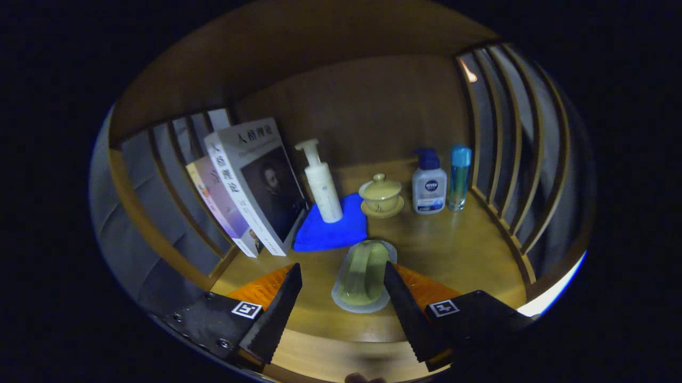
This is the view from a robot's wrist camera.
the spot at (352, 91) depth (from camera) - 277 mm
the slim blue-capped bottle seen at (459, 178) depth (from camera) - 252 mm
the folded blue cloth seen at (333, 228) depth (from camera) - 301 mm
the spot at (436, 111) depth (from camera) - 267 mm
